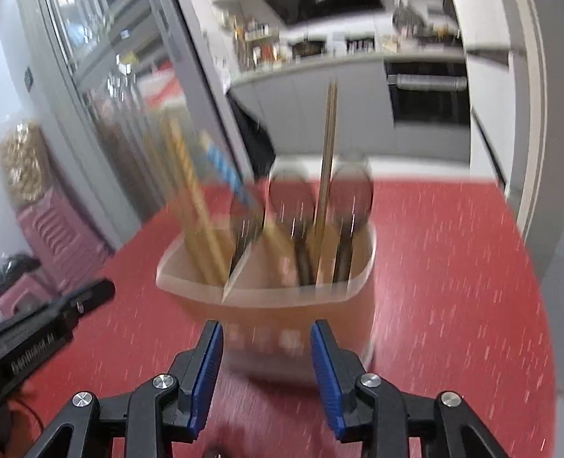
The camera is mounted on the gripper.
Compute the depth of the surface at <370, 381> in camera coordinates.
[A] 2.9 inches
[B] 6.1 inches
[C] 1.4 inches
[A]

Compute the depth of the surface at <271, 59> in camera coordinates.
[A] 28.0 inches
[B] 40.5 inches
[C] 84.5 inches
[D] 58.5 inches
[C]

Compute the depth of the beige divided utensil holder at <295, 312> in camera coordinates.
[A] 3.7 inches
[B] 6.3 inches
[B]

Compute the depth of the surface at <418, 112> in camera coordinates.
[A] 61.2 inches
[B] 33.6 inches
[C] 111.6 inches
[A]

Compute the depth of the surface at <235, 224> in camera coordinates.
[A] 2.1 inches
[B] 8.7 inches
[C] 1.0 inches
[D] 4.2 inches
[B]

